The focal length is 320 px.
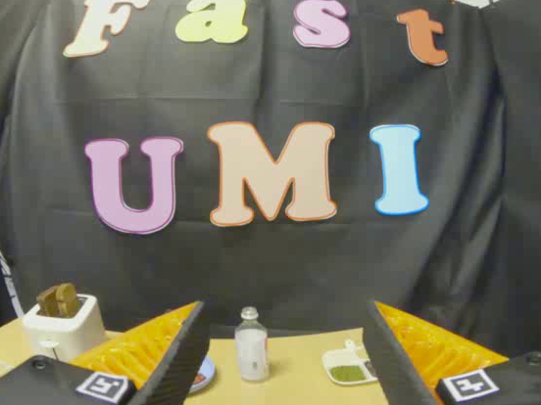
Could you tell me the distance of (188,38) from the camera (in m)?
0.932

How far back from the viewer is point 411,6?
0.995 metres

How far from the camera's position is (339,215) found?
91.8 cm

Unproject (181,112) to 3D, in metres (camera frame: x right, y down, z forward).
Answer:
(-0.273, -0.309, 0.912)

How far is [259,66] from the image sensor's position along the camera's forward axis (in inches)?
36.73

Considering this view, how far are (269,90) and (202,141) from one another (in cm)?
27.4

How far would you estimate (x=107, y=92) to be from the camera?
896 millimetres

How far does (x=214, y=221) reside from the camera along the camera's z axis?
90.2cm

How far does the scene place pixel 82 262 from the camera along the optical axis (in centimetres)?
87.5

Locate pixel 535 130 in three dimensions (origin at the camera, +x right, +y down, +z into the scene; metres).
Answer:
(0.893, -0.264, 0.787)

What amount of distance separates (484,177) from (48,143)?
4.857 feet

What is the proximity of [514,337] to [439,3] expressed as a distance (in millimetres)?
1581

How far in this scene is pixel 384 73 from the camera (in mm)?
961

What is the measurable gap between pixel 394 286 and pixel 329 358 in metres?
0.371

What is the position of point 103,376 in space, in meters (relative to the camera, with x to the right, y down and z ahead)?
(-0.051, 0.061, 0.073)

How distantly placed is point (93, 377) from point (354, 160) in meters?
0.940

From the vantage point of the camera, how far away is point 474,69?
95.1cm

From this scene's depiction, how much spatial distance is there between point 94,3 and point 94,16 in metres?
0.091
